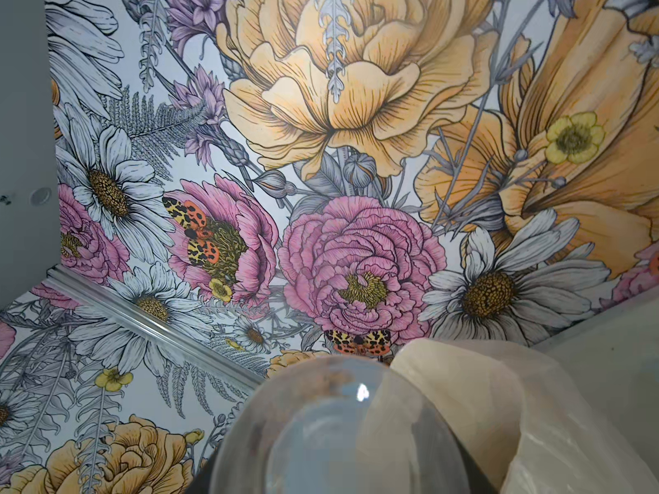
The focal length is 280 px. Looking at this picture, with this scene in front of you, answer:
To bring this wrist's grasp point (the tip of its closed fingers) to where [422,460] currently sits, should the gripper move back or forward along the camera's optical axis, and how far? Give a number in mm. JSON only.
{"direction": "back", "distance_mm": 18}

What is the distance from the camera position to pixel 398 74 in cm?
35.8

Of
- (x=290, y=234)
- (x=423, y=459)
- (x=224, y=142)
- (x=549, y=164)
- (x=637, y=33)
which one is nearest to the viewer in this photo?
(x=423, y=459)

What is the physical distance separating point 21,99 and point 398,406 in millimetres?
696

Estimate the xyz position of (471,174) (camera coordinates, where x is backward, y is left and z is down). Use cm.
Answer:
(-39.7, -20.4, -9.6)

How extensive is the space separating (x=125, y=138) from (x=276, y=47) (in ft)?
1.073

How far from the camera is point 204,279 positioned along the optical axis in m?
0.646

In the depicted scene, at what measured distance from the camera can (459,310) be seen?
0.521m

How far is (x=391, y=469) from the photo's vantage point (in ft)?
0.230

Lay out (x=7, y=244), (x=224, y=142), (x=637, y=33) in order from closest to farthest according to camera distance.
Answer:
(x=637, y=33), (x=224, y=142), (x=7, y=244)

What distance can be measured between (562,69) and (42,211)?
92.7cm

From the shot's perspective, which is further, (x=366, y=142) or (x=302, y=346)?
(x=302, y=346)

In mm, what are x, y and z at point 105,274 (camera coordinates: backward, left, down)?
(-725, 579, 67)

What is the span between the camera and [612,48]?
0.982 ft

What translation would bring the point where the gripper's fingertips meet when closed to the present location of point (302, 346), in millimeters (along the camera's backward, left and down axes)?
(-599, 69, 183)

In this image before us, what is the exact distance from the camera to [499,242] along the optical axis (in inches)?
17.13

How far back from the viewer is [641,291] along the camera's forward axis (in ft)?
1.358

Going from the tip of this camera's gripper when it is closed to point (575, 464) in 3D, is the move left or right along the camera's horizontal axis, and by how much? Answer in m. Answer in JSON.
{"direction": "right", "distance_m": 0.162}

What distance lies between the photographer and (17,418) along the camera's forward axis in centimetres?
54.8

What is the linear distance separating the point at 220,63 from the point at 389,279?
1.382 feet

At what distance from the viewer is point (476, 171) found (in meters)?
0.393

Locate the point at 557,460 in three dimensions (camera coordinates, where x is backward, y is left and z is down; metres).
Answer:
(-0.178, -0.155, 0.134)

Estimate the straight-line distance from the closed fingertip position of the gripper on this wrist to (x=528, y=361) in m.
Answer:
0.221

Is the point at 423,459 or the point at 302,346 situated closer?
the point at 423,459

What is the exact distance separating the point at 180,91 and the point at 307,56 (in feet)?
0.692

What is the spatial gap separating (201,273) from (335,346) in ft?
1.147

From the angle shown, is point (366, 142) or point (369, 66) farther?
point (366, 142)
